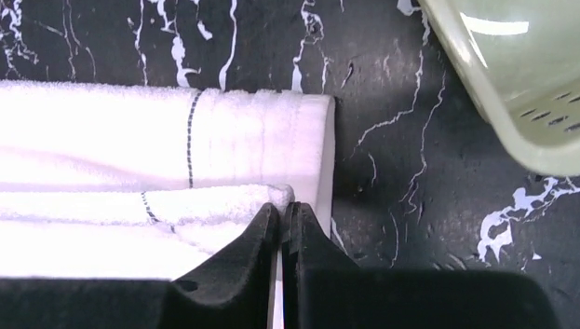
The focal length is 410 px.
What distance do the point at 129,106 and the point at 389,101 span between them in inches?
5.55

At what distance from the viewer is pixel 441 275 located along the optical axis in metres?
0.034

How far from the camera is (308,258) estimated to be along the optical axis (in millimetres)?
89

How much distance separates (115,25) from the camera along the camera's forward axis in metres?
0.241

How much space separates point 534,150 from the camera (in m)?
0.116

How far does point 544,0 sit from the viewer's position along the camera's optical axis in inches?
6.99

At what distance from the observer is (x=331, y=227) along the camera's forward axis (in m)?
0.225

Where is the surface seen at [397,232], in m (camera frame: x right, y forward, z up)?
(0.058, 0.215, -0.037)

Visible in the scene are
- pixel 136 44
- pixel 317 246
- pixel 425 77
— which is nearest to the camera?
pixel 317 246

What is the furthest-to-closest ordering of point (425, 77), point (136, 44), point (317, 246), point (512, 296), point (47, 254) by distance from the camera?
point (136, 44) > point (47, 254) > point (425, 77) > point (317, 246) > point (512, 296)

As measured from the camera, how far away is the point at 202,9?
22.5 cm

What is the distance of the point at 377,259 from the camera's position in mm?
220

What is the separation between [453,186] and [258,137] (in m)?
0.104

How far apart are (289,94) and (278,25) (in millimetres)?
37

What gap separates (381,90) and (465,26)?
1.94 inches

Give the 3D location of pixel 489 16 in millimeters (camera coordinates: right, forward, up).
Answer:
(94, 185, 70)

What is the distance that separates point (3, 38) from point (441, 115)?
0.899ft

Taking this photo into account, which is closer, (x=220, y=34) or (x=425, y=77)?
(x=425, y=77)

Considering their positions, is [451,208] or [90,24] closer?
[451,208]

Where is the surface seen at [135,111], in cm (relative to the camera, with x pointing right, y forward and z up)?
(-8.5, 22.5, 2.9)

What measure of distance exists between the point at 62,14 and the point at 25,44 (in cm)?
3.5

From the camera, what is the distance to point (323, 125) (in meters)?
0.205

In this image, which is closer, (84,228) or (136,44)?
(84,228)
